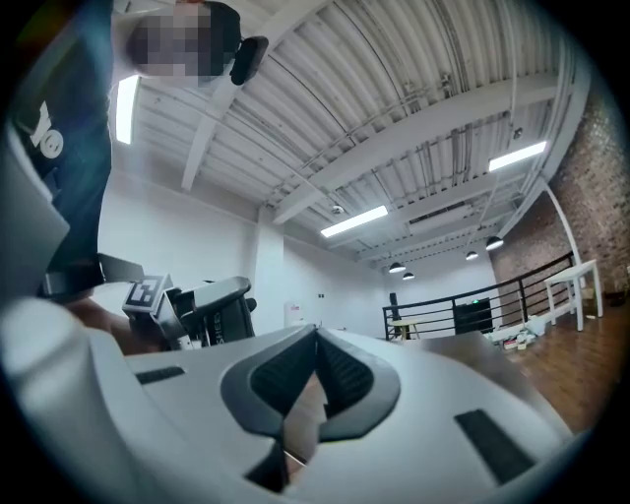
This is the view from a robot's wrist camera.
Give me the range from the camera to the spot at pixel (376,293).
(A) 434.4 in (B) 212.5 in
(B) 212.5 in
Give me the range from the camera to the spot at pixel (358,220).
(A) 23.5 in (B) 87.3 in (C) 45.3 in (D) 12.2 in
(B) 87.3 in
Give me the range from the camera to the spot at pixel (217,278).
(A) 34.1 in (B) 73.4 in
(B) 73.4 in
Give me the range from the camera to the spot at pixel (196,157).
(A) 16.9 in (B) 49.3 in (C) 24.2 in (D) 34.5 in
(B) 49.3 in
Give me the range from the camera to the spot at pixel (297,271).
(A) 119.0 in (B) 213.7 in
(A) 119.0 in
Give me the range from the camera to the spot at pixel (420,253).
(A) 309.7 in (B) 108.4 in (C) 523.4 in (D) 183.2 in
(D) 183.2 in
